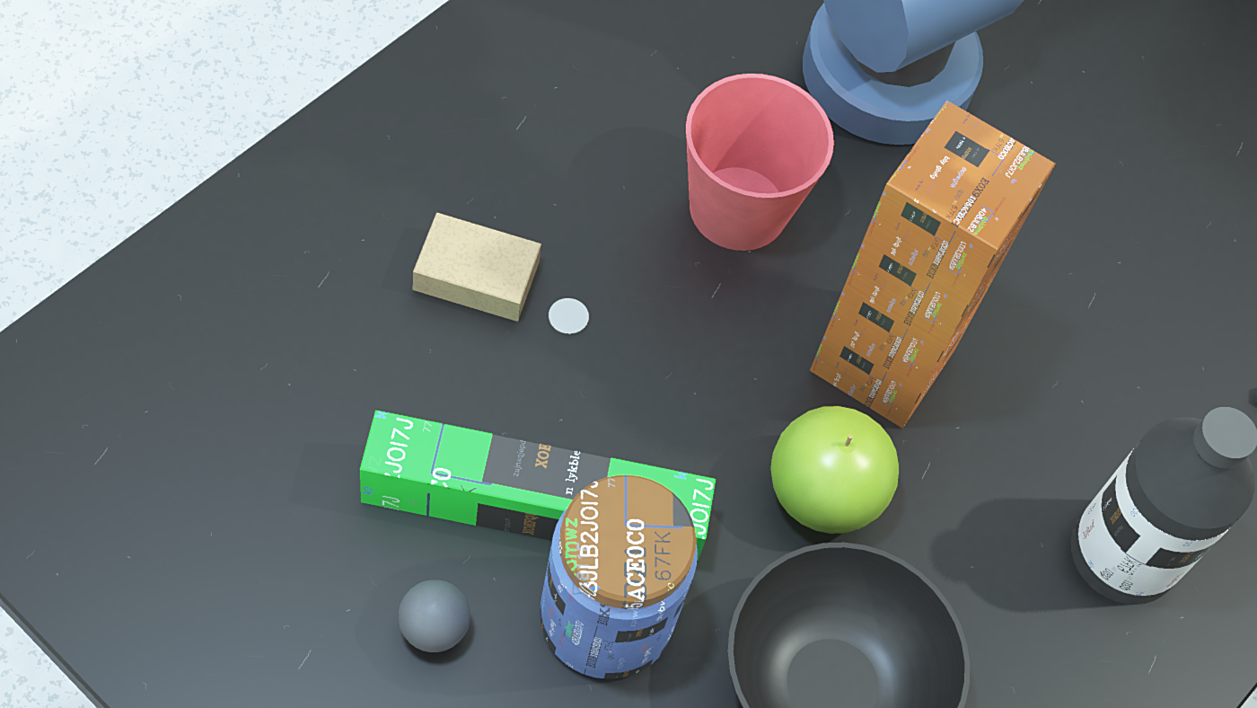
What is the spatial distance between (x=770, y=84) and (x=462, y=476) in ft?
1.04

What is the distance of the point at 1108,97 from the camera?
131.6 cm

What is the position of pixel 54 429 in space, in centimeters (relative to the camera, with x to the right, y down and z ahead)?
(-33.3, 4.4, 111.6)

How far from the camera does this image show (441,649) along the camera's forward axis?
105.8 centimetres

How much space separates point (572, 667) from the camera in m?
1.07

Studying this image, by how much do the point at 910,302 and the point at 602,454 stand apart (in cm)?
20.8

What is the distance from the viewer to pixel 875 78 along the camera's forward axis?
1.26 m

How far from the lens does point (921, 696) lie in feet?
3.54

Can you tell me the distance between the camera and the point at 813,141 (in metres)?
1.19

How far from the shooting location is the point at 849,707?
42.71 inches

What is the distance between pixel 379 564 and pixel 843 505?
26.7cm

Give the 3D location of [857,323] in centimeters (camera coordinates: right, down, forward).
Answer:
(13.3, -1.7, 111.8)

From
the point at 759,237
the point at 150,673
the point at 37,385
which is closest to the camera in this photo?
the point at 150,673

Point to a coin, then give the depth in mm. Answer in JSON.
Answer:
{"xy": [568, 316], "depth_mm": 1187}

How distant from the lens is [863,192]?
49.47 inches

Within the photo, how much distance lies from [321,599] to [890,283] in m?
0.36

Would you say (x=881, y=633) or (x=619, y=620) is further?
(x=881, y=633)

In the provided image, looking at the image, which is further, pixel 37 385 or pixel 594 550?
pixel 37 385
